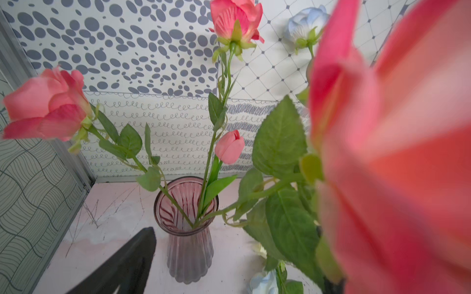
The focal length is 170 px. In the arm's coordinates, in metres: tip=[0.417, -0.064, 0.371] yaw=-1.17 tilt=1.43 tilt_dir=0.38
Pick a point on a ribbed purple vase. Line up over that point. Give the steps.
Ribbed purple vase: at (189, 244)
Where the gripper would land: below the picture
Error right in the picture ≈ -0.055 m
Error up in the picture ≈ 0.086 m
Picture right, in the arm's axes = (cos(yaw), sin(yaw)) = (cos(-1.17), sin(-1.17)) = (0.390, -0.921)
Picture up, in the arm's axes = (-sin(yaw), cos(yaw)) = (0.921, 0.390)
Move = error right × picture right + error up × picture up = -0.055 × (0.390, -0.921) + 0.086 × (0.921, 0.390) = (0.058, 0.084) m
Target = tip + move = (0.417, -0.064) + (0.058, 0.084) = (0.475, 0.020) m
Length of the move = √(0.058² + 0.084²) = 0.102 m
Already lined up (within 0.02 m)? 0.102 ≥ 0.02, so no
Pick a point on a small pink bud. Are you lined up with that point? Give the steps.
Small pink bud: at (229, 147)
Where the gripper would land: below the picture
Error right in the picture ≈ 0.001 m
Error up in the picture ≈ 0.132 m
Picture right, in the arm's axes = (cos(yaw), sin(yaw)) = (cos(-1.17), sin(-1.17)) = (0.390, -0.921)
Picture up, in the arm's axes = (-sin(yaw), cos(yaw)) = (0.921, 0.390)
Move = error right × picture right + error up × picture up = 0.001 × (0.390, -0.921) + 0.132 × (0.921, 0.390) = (0.122, 0.051) m
Target = tip + move = (0.417, -0.064) + (0.122, 0.051) = (0.539, -0.013) m
Length of the move = √(0.122² + 0.051²) = 0.132 m
Lined up (within 0.02 m)? 0.132 ≥ 0.02, so no
